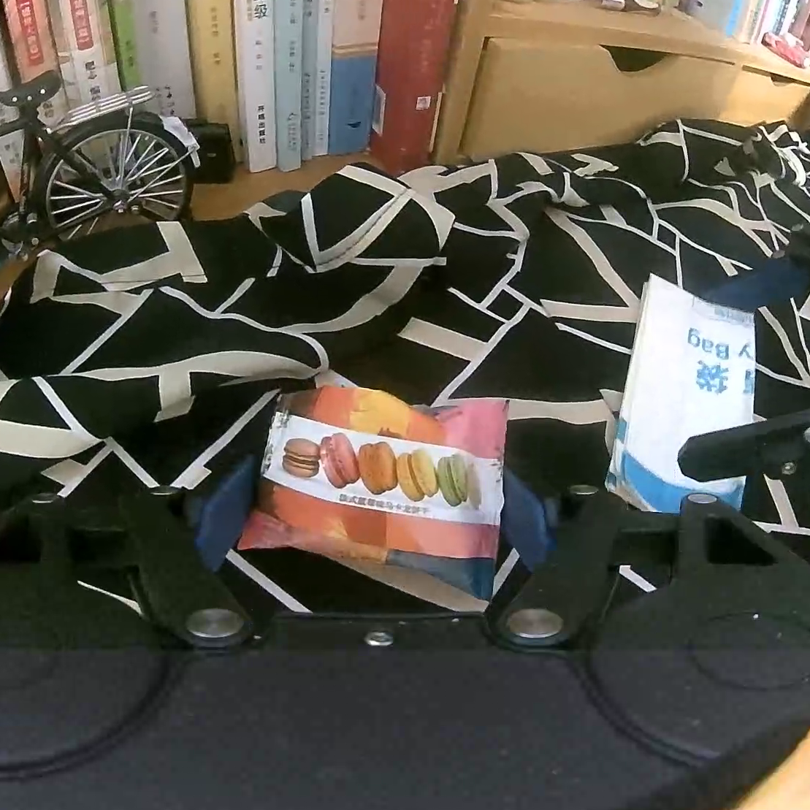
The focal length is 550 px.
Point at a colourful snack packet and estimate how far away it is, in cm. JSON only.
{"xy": [382, 465], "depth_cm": 11.7}
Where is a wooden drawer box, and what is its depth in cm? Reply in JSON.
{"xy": [601, 85], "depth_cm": 26.7}
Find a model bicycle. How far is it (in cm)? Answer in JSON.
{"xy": [17, 217], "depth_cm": 18.5}
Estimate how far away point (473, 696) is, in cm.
4.8
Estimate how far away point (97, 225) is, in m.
0.196
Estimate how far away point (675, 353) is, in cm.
20.6
